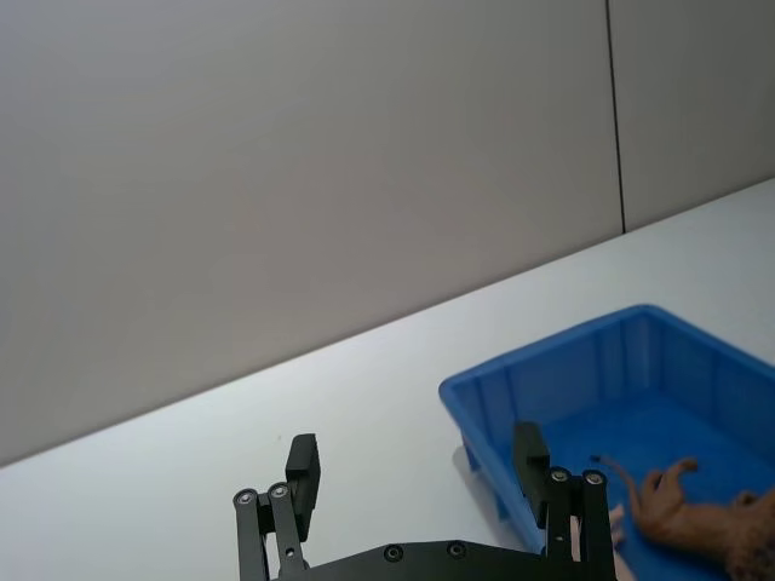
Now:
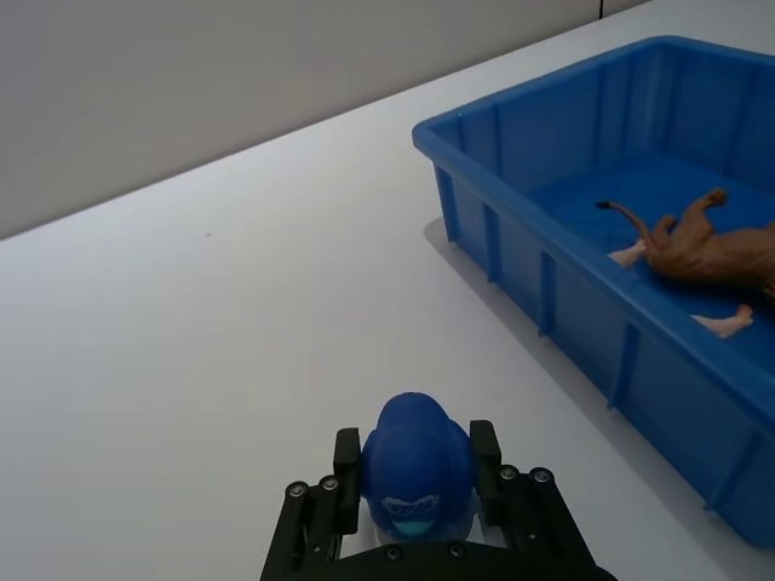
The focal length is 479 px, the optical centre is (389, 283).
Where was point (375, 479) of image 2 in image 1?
out of view
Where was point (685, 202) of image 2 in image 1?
[675, 453]
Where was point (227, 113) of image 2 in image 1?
[302, 320]
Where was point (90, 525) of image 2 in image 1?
out of view
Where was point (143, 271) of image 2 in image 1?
[224, 470]
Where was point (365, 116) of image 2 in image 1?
[414, 326]
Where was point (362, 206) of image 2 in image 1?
[403, 423]
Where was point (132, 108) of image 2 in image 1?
[230, 319]
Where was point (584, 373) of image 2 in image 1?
out of view
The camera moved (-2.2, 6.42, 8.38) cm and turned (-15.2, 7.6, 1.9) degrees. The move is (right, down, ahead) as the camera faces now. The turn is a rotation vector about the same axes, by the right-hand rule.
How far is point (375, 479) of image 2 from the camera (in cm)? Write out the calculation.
In image 1: out of view, so can't triangulate
Depth ~ 15.6 cm
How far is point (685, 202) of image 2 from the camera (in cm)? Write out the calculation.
In image 1: (675, 453)
Lens distortion: small
Without the rotation = (675, 453) rotated by (15.2, -7.6, -1.9) degrees = (586, 306)
Disparity in y = 306 - 202 = 104 px
Pixels from centre = 306 - 283 = 23 px
Depth = (focal length * move down - pixels from centre * move ahead) / disparity = (479 * 6.42 - 23 * 8.38) / 104 = (3075.18 - 192.74) / 104 = 2882.44 / 104 = 27.7 cm
